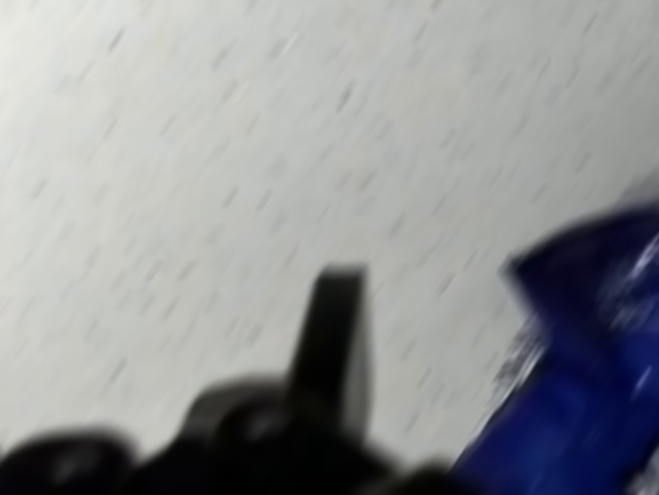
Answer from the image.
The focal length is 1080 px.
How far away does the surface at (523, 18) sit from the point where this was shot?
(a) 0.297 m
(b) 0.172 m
(a)

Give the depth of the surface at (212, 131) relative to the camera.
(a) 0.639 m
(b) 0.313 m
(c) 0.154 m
(b)

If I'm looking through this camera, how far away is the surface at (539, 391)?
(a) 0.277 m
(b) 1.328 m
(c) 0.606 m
(a)

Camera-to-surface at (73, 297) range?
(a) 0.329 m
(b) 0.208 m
(a)

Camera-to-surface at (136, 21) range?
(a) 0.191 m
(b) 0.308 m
(b)

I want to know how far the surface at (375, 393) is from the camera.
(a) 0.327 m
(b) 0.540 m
(a)

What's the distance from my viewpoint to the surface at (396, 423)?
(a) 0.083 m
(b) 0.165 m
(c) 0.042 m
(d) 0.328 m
(d)

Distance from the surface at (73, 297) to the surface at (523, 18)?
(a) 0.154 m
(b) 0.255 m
(a)

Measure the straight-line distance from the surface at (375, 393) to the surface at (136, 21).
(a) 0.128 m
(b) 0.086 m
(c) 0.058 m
(a)

